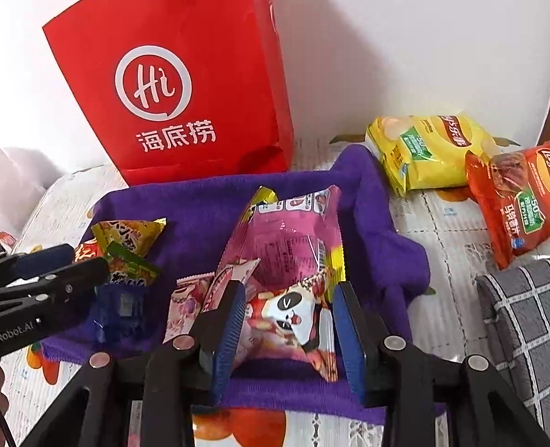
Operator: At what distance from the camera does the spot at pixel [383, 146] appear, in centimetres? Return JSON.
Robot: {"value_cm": 29.8}
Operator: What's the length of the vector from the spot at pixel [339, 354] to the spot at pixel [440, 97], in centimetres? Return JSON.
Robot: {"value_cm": 36.6}
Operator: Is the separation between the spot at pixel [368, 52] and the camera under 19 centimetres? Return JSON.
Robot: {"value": false}
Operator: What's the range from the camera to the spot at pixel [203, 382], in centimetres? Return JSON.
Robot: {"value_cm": 7.0}
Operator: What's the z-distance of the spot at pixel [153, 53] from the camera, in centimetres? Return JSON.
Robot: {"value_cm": 20.5}
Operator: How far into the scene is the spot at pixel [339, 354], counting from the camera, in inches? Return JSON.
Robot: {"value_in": 6.9}
